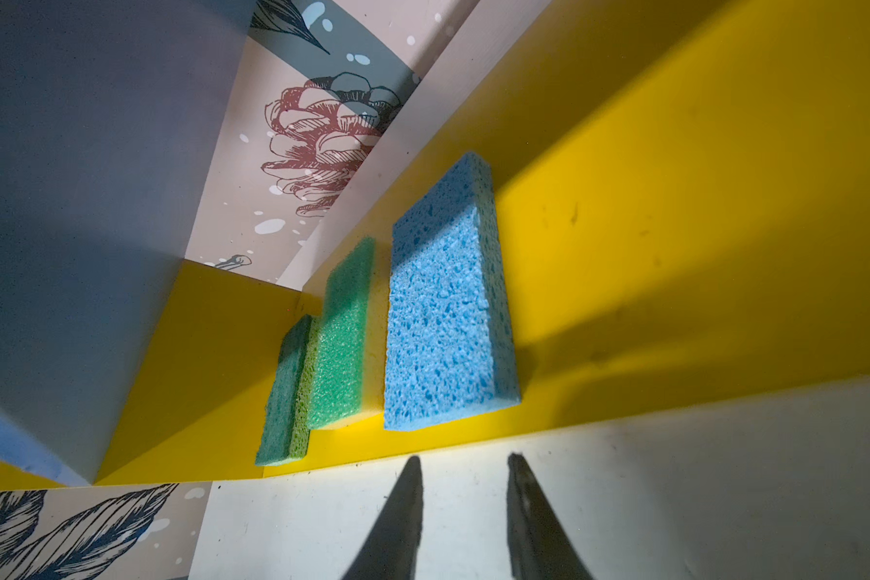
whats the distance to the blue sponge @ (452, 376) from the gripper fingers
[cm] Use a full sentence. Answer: The Euclidean distance from the gripper fingertips to the blue sponge @ (452, 376) is 4.2 cm.
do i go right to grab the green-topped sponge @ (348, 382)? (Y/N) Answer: N
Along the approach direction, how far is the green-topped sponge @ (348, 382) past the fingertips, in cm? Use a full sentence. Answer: To be level with the green-topped sponge @ (348, 382), the gripper must still advance 8.7 cm.
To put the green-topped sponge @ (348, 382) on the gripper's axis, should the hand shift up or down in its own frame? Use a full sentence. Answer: For pointing at the green-topped sponge @ (348, 382), the required vertical shift in the end effector's frame is down.
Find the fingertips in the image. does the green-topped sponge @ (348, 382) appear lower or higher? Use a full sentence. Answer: The green-topped sponge @ (348, 382) is higher in the image.
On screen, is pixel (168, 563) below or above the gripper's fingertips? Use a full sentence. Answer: In the image, pixel (168, 563) is below the gripper's fingertips.
